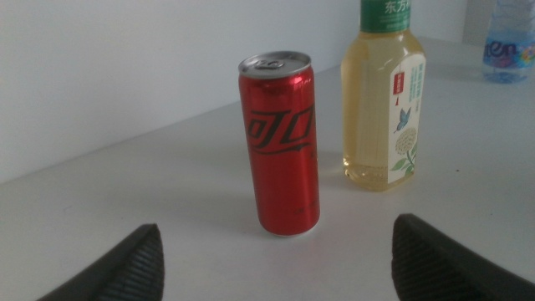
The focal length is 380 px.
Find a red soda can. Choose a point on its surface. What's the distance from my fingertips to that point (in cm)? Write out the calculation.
Where the fingertips would meet: at (280, 248), depth ≈ 11.9 cm
Red soda can: at (282, 144), depth ≈ 28.2 cm
Ahead = object depth − fingertip depth = 28.2 − 11.9 = 16.3 cm
Right of the fingertips ≈ 0.7 cm
Down from the fingertips ≈ -3.5 cm
Distance = √(ahead² + right² + down²) = √(16.3² + 0.7² + (-3.5)²) = 16.7 cm
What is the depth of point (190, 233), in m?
0.36
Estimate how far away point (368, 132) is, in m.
0.36
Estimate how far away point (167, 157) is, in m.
0.51
